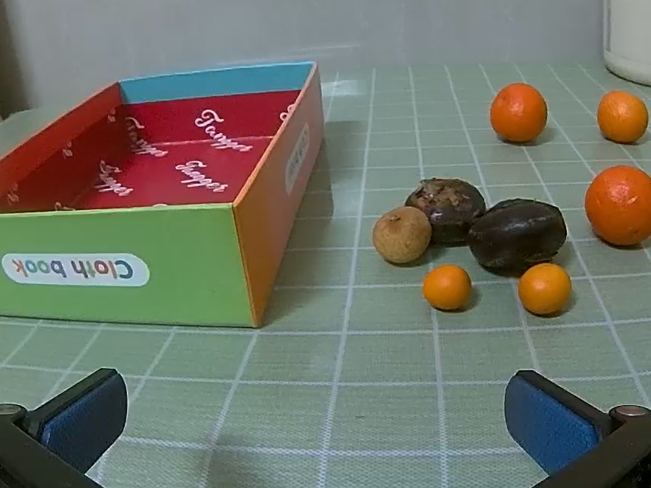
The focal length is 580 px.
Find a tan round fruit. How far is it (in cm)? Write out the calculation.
Pixel: (402, 233)
Opposite edges: (381, 256), (423, 213)
Span in the image = sqrt((423 - 381)^2 + (256 - 213)^2) = 60 px
True span ≈ 2.7 cm
Distance from the camera = focal length * true span / span in the image = 580 * 2.7 / 60 = 26.1 cm
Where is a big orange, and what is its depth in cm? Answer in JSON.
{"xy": [621, 198], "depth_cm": 24.1}
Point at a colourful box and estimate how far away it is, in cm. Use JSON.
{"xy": [148, 236], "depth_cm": 21.8}
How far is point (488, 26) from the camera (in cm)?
58.9
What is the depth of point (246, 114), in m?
0.43
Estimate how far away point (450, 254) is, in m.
0.27
